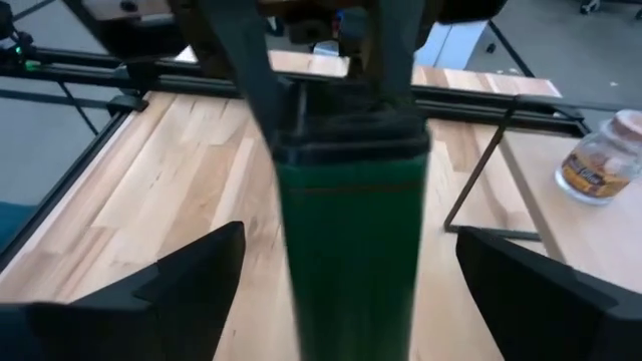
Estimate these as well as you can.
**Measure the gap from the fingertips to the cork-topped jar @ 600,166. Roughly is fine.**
0.21 m in a straight line.

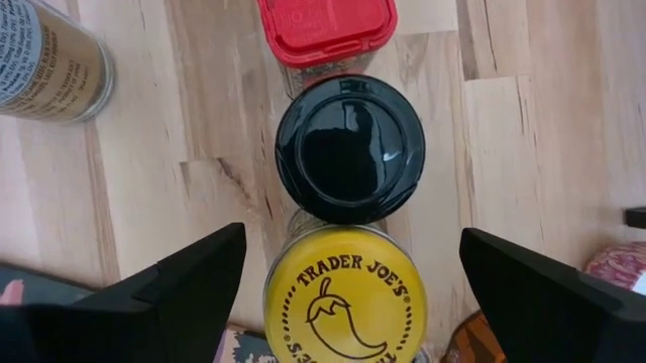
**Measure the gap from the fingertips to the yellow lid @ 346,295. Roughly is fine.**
0.02 m in a straight line.

